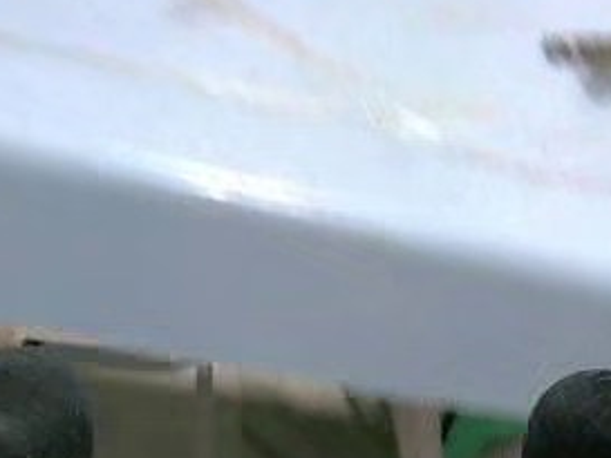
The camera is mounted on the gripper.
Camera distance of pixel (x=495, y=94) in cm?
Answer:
20.8
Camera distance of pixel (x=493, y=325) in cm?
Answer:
17.6
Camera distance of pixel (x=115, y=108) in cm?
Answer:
16.0
